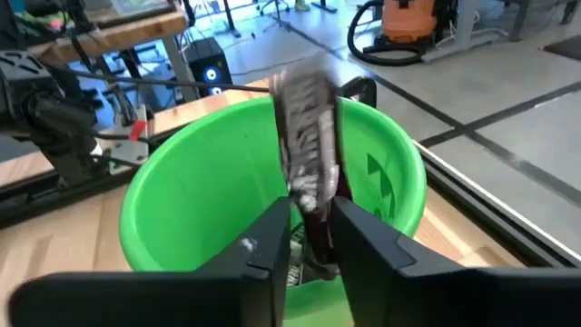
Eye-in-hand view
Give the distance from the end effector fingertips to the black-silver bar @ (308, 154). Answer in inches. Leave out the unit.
0.9
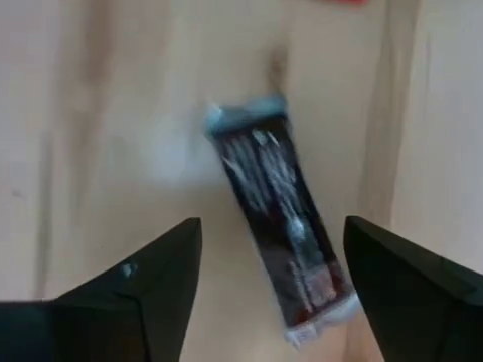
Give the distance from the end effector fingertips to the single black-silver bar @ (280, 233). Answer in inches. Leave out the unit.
0.2
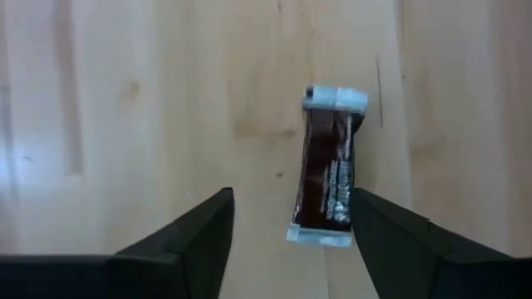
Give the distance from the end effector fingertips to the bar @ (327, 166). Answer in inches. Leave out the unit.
0.9
